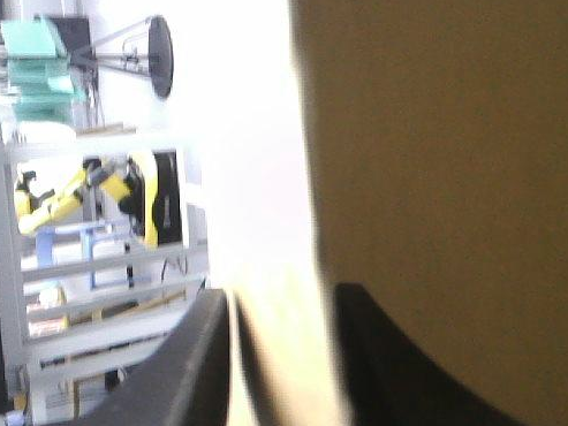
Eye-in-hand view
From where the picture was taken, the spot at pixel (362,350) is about 93 mm away.
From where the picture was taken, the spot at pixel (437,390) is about 79 mm away.
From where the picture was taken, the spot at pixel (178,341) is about 94 mm away.
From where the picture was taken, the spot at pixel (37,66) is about 3462 mm away.
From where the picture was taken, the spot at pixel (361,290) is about 114 mm away.
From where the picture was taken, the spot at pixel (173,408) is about 75 mm away.
